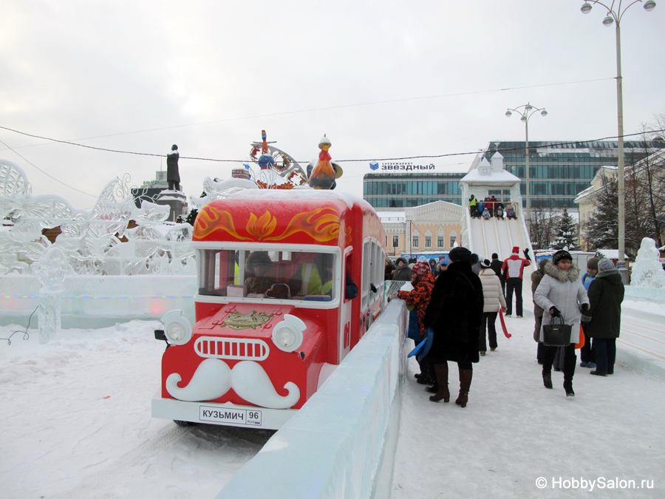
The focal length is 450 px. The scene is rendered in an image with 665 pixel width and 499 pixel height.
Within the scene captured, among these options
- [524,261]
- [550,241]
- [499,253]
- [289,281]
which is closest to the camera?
[289,281]

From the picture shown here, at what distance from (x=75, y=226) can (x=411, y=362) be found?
35.6 feet

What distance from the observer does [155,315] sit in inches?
444

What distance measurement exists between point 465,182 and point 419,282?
3180 centimetres

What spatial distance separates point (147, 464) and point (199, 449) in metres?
0.51

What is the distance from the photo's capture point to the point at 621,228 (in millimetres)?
16797

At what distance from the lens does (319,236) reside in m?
5.10

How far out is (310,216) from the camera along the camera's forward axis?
5168mm

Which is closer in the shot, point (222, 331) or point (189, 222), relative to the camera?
point (222, 331)

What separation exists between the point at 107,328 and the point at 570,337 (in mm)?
9577

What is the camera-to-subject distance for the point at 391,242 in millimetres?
64875

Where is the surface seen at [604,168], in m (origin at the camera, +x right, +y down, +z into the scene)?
(29.23, -8.67, 48.91)

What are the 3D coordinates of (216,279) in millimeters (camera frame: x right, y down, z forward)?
(-1390, 364, 5461)

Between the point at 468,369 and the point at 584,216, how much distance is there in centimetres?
6475

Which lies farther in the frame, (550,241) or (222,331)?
(550,241)

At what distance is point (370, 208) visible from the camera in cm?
685

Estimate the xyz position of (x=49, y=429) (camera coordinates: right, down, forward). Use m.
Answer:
(-3.25, 2.07, 5.21)

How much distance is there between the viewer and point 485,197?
35656 millimetres

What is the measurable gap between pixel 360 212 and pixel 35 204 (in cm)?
984

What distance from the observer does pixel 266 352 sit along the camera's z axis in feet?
14.2

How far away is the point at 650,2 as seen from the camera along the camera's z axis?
49.5 ft

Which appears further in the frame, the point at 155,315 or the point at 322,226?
the point at 155,315

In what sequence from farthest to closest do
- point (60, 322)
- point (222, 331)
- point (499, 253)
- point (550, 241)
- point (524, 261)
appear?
point (550, 241) → point (499, 253) → point (524, 261) → point (60, 322) → point (222, 331)
